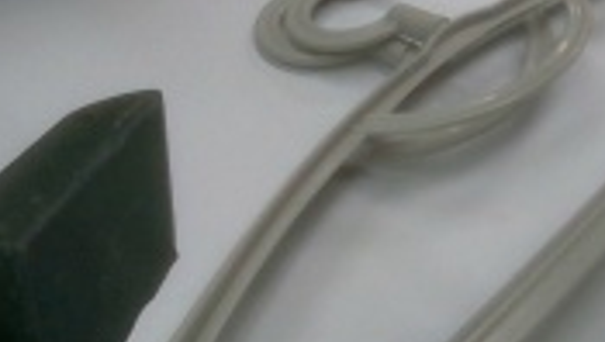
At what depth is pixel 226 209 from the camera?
0.27 m

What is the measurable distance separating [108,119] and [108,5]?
11.58 inches

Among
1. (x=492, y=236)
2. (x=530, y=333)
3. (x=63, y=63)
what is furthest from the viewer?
(x=63, y=63)

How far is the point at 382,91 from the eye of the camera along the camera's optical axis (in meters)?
0.28

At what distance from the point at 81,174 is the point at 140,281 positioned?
0.02 metres

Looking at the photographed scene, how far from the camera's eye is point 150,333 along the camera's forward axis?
0.24 meters

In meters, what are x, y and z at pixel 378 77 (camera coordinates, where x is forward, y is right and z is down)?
(0.308, 0.032, -0.039)

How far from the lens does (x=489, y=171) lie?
10.54 inches

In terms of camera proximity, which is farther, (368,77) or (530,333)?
(368,77)

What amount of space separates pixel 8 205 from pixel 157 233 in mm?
23

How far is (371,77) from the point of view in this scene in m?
0.31

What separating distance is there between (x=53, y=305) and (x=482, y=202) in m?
0.20

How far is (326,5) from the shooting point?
34.6 centimetres

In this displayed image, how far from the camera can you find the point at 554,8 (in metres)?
0.31

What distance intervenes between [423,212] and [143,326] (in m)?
0.10

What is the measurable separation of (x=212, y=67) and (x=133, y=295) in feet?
0.80

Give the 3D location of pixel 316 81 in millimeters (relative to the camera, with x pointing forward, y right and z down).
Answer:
(312, 6, -38)

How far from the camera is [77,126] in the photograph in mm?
90

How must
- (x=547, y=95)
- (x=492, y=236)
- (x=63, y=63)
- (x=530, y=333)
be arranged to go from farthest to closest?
(x=63, y=63) > (x=547, y=95) > (x=492, y=236) > (x=530, y=333)

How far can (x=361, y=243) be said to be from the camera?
0.25 metres

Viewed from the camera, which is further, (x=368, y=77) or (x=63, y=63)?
(x=63, y=63)

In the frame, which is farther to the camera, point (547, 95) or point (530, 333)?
point (547, 95)

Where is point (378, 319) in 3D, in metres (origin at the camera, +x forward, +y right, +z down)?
(0.235, 0.024, 0.045)
